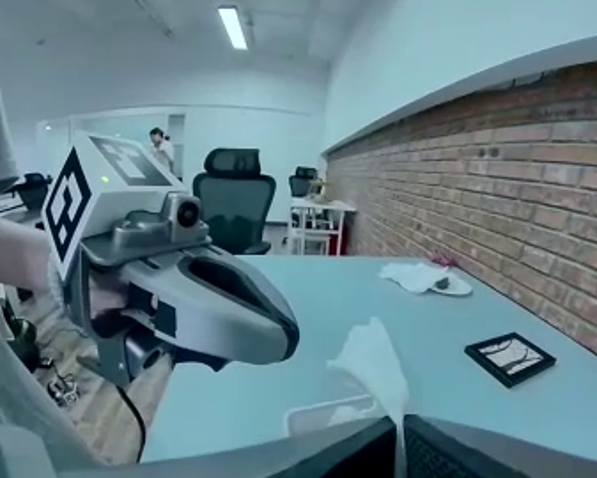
Compute the depth of the spot at <264, 353> in camera coordinates.
146 millimetres
Where along the depth axis is the box near <316, 413>, counting from the camera?
236 millimetres
distance camera the spot at <364, 82>
2097 millimetres
Is the spot at <392, 236> nearer the camera than the spot at <362, 158>, or is it the reverse?
the spot at <392, 236>
Could you check which is nearer to the camera, the spot at <298, 429> or the spot at <592, 156>?
the spot at <298, 429>
Give me the depth of the spot at <298, 415>.
234 millimetres
